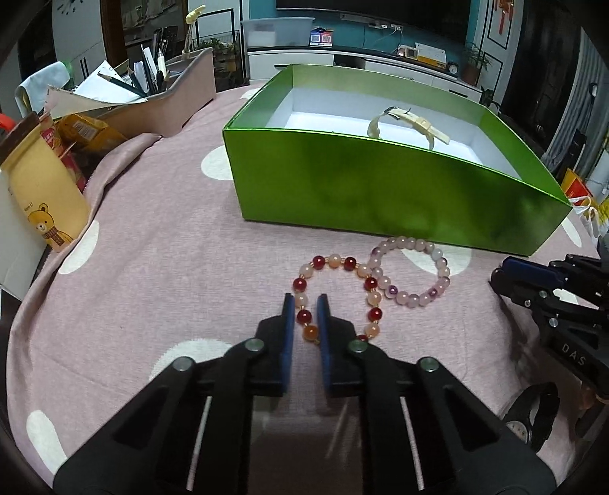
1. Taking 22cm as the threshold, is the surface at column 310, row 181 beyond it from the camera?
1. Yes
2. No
2.
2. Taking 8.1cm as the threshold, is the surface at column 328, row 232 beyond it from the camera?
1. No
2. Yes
2.
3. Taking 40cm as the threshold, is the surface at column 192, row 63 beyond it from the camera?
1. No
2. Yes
1.
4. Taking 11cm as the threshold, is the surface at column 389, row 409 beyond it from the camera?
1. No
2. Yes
1.
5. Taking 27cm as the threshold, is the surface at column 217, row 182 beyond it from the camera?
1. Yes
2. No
2.
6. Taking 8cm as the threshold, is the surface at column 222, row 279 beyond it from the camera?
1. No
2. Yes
2.
